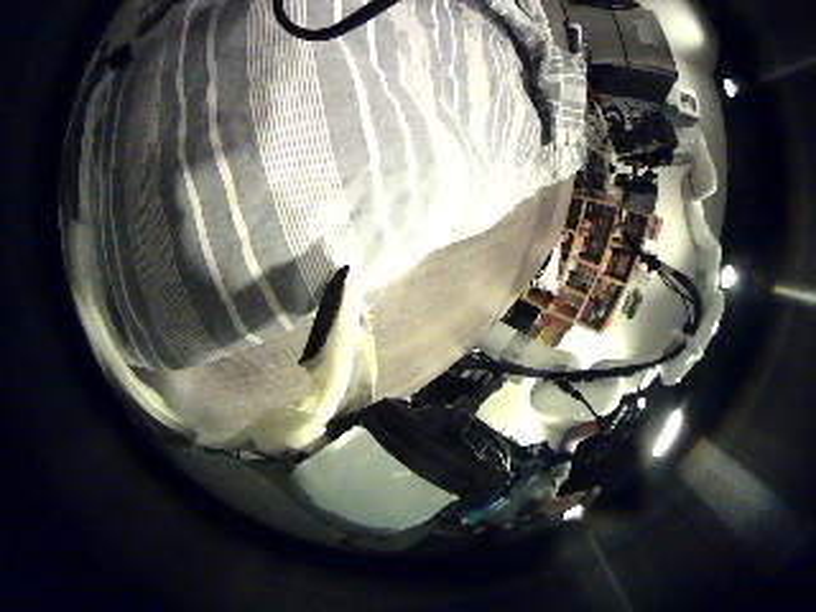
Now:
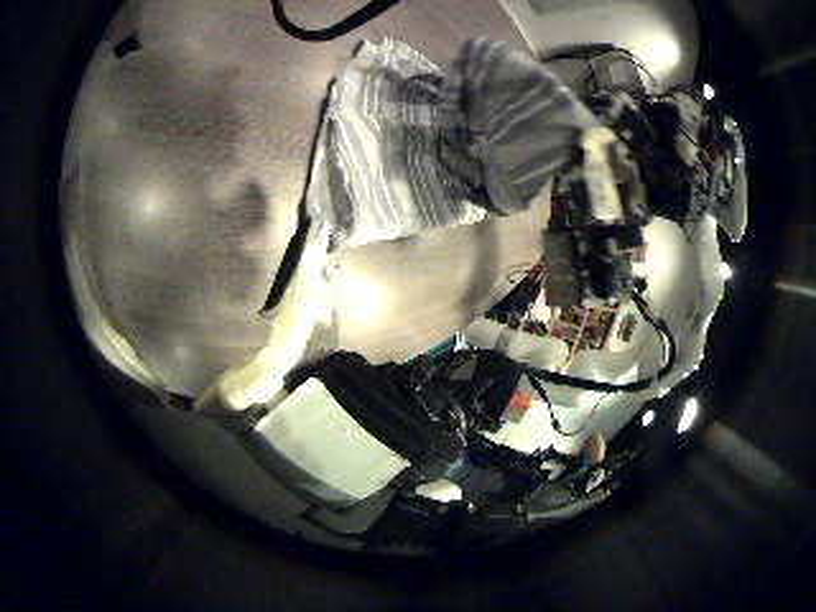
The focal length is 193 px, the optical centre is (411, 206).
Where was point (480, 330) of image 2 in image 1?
[488, 336]
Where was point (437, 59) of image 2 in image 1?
out of view
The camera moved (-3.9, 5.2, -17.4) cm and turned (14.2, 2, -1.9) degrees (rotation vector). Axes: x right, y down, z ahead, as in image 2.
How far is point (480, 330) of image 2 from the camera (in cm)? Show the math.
Same point in image 1: (488, 336)
Lens distortion: too large to triangulate
Depth ≈ 48.9 cm
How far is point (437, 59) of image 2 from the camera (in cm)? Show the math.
Same point in image 1: out of view, so can't triangulate
Depth ≈ 28.3 cm
